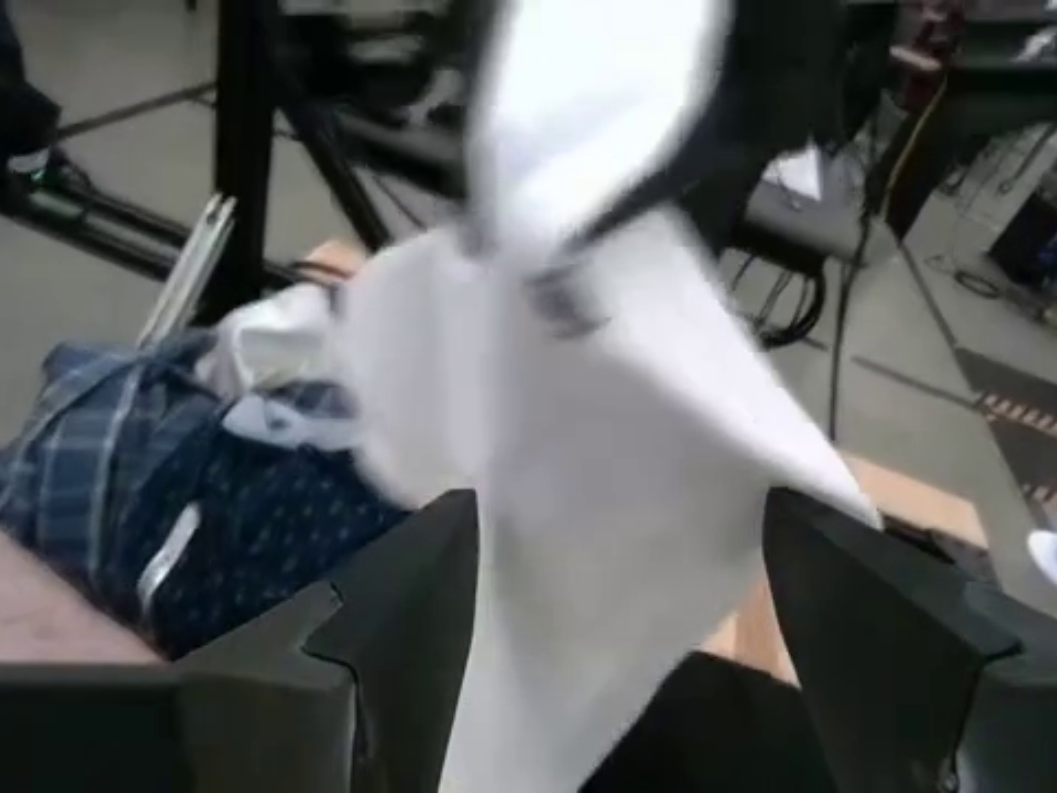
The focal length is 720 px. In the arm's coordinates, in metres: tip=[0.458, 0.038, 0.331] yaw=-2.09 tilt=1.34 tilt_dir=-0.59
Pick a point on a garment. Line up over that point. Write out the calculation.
Garment: at (564, 419)
Going straight down, the gripper lands at: (618, 524)
Error right in the picture ≈ -0.014 m
Error up in the picture ≈ 0.000 m
Picture right, in the arm's axes = (cos(yaw), sin(yaw)) = (cos(-2.09), sin(-2.09)) = (-0.496, -0.868)
Picture up, in the arm's axes = (-sin(yaw), cos(yaw)) = (0.868, -0.496)
Move = error right * picture right + error up * picture up = -0.014 * (-0.496, -0.868) + 0.000 * (0.868, -0.496) = (0.007, 0.012) m
New position = tip + move = (0.458, 0.038) + (0.007, 0.012) = (0.465, 0.050) m
Distance to move = sqrt(0.007^2 + 0.012^2) = 0.014 m
Lined up before moving (within 0.02 m)? 0.014 < 0.02, so yes
